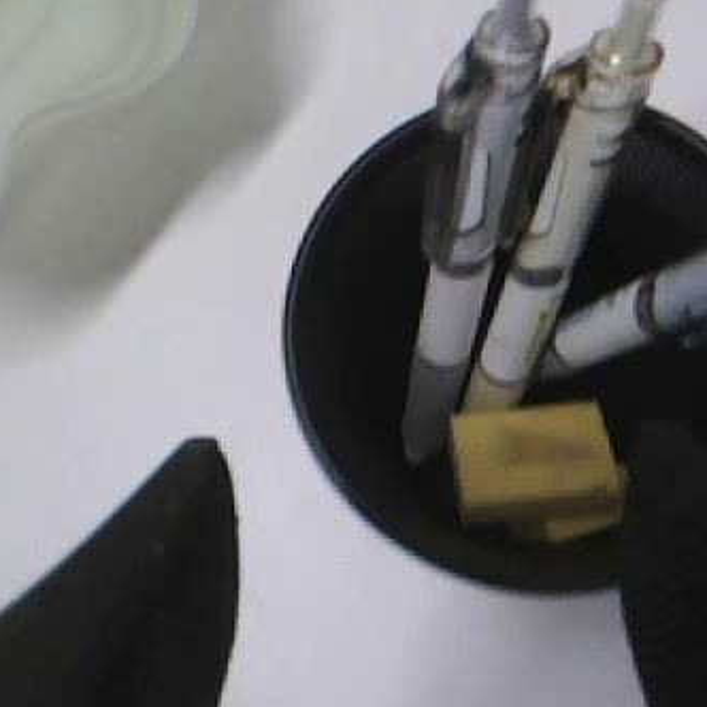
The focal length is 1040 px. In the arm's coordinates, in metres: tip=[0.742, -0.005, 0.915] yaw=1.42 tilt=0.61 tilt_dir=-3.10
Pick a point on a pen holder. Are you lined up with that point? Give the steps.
Pen holder: at (680, 194)
Spot straight below the gripper: (475, 500)
Error right in the image ≈ 0.037 m
Error up in the image ≈ 0.053 m
Image right, in the arm's axes = (cos(yaw), sin(yaw)) = (cos(1.42), sin(1.42)) = (0.150, 0.989)
Image up, in the arm's axes = (-sin(yaw), cos(yaw)) = (-0.989, 0.150)
Move = error right × image right + error up × image up = 0.037 × (0.150, 0.989) + 0.053 × (-0.989, 0.150) = (-0.047, 0.045) m
Goal = tip + move = (0.742, -0.005) + (-0.047, 0.045) = (0.695, 0.040) m
Distance to move = √((-0.047)² + 0.045²) = 0.065 m
Lined up (within 0.02 m)? 0.065 ≥ 0.02, so no
